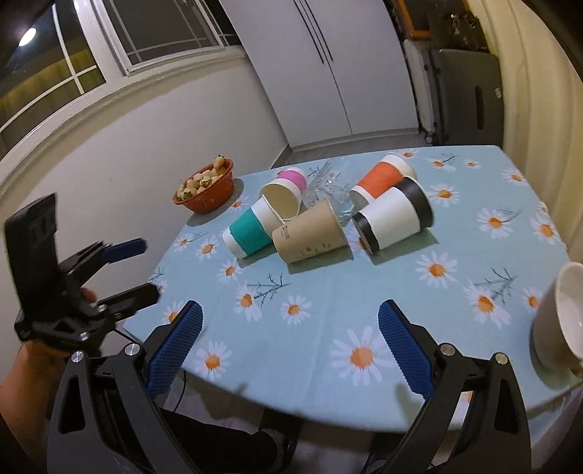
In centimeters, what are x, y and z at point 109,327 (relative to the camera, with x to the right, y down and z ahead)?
(-12.4, 5.9, 10.9)

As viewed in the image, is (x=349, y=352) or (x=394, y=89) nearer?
(x=349, y=352)

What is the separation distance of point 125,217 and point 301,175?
0.615 metres

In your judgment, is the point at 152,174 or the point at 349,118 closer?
the point at 152,174

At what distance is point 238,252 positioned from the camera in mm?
343

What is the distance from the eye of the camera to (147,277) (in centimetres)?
68.4

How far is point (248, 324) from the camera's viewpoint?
27.4 centimetres

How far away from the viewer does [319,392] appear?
185mm

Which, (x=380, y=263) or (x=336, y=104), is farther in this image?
(x=336, y=104)

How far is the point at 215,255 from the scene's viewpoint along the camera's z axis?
40.9 cm

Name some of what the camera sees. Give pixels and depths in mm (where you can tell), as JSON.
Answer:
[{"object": "pink cup", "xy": [286, 189], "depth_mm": 352}, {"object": "orange cup", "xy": [383, 175], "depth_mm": 285}, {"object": "teal-sleeved cup", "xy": [251, 232], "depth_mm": 329}, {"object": "brown cup", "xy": [312, 237], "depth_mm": 274}, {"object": "beige mug", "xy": [560, 317]}]

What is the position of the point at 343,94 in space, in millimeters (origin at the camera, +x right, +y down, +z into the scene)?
(370, -1000, 1240)

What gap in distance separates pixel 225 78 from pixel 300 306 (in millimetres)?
1364

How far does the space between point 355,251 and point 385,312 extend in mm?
194

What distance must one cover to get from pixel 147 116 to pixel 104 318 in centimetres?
87.7

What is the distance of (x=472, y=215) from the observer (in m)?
0.242

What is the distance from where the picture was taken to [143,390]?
0.154 feet

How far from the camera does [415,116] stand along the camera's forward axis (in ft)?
3.887
